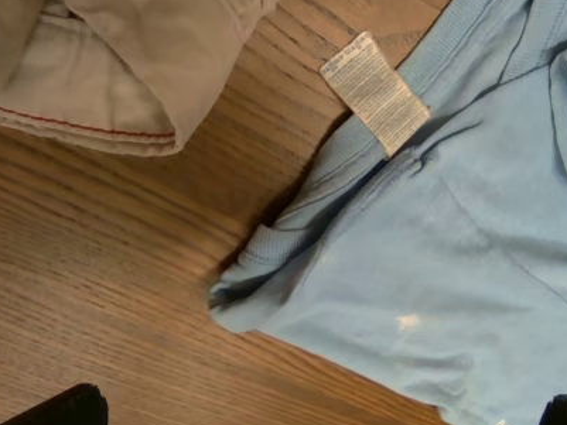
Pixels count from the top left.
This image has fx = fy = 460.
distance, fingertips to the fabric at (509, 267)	0.185 m
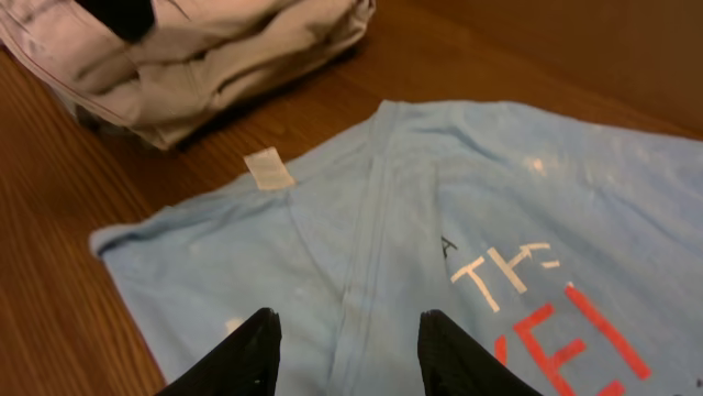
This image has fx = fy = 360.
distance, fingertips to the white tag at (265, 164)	0.208 m
